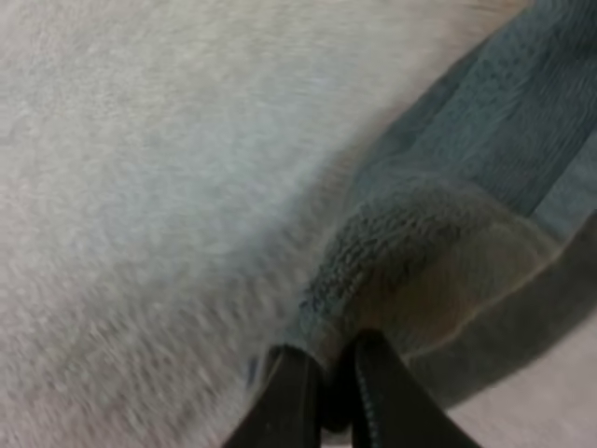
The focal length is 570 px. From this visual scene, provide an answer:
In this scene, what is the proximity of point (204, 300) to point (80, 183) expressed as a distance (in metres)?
0.10

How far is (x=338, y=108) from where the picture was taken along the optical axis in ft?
1.11

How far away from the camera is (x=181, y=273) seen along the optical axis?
318mm

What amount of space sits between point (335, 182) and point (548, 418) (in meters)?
0.18

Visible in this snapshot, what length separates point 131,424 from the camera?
0.30 m

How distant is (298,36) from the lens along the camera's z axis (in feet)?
1.13

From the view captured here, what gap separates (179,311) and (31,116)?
0.14 meters

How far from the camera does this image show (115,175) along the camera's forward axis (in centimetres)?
32.6

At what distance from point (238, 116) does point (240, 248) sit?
0.08 metres

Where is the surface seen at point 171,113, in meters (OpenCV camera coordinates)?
(-0.082, -0.071, 0.333)

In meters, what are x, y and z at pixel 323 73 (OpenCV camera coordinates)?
(0.007, -0.097, 0.341)

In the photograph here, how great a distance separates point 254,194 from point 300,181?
0.03 metres

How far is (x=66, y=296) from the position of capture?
31.3 centimetres

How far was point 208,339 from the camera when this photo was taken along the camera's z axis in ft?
1.03

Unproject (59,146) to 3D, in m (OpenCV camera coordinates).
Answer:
(-0.144, -0.051, 0.327)

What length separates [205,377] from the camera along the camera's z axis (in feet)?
1.02

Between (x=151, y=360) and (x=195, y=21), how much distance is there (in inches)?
7.86

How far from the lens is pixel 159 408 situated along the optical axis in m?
0.31
